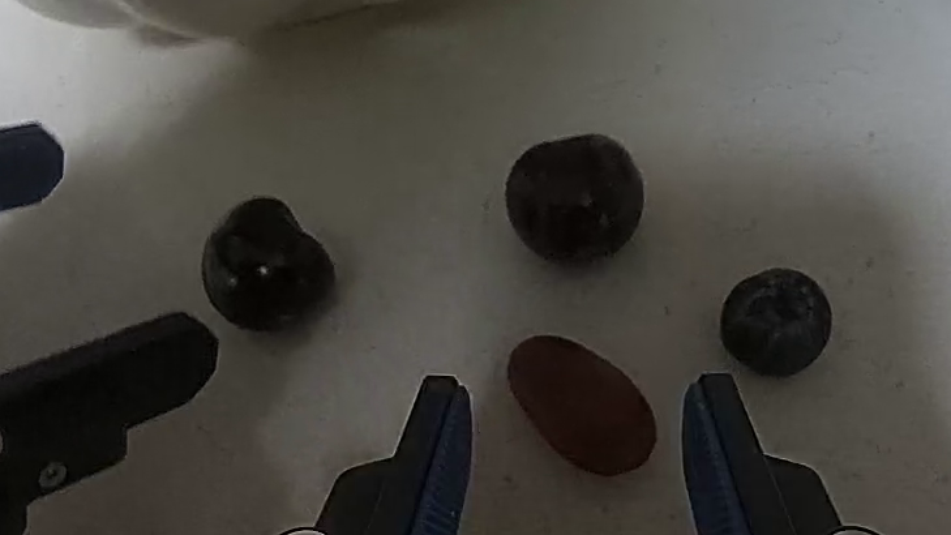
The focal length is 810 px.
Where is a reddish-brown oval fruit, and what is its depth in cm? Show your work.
Position in the image: (588, 411)
Edges: (520, 343), (641, 464)
Size in pixels = √((641 - 520)² + (464 - 343)²) = 171 px
True size ≈ 3.2 cm
Distance from the camera = focal length × true size / size in pixels = 810 × 3.2 / 171 = 15.2 cm
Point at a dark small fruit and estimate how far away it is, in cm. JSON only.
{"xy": [262, 270], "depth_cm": 15.5}
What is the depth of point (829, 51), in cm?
21.5
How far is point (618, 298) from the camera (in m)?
0.169
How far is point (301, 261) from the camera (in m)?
0.157
